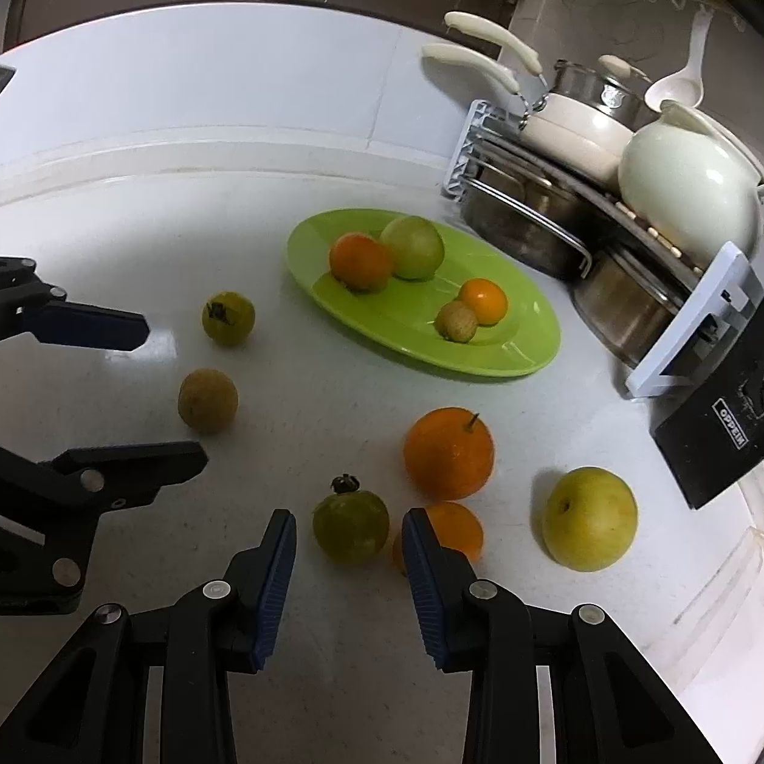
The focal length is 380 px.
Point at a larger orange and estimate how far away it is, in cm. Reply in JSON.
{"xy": [450, 451], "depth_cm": 14.6}
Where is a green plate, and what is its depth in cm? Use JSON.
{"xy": [395, 316], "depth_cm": 23.7}
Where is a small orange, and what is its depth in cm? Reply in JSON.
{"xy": [487, 300], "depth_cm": 23.6}
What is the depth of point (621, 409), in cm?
25.0
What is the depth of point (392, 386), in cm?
20.4
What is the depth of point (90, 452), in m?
0.084
